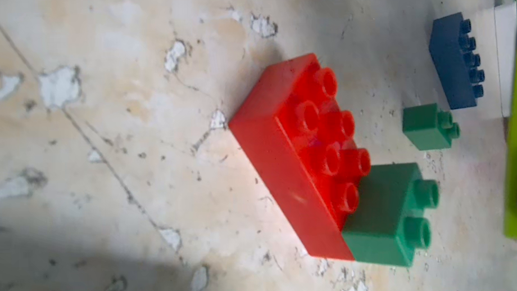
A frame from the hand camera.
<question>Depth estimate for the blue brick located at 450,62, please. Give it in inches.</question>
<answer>11.0 in</answer>
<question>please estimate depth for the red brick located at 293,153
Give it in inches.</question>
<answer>4.4 in</answer>
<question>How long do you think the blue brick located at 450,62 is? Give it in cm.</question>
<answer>7.2 cm</answer>
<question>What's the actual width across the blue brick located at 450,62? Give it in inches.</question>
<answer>1.3 in</answer>
